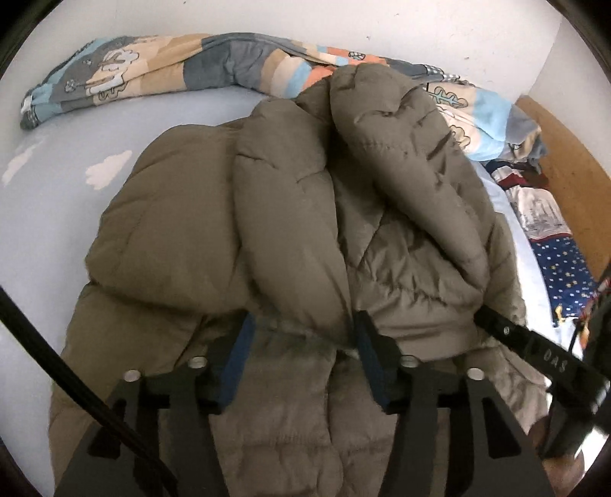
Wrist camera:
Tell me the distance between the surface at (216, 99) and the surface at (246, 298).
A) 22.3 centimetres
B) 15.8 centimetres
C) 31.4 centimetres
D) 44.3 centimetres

D) 44.3 centimetres

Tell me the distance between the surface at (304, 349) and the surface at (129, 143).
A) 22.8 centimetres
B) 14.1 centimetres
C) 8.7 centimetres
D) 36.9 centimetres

D) 36.9 centimetres

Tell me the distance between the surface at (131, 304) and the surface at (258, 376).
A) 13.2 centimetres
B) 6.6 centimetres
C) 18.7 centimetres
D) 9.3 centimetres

D) 9.3 centimetres

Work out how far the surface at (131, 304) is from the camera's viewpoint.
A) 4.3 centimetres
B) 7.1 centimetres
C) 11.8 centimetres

C) 11.8 centimetres

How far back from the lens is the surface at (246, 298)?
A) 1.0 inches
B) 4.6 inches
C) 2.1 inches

B) 4.6 inches

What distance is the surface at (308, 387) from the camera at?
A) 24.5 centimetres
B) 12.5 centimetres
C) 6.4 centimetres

B) 12.5 centimetres

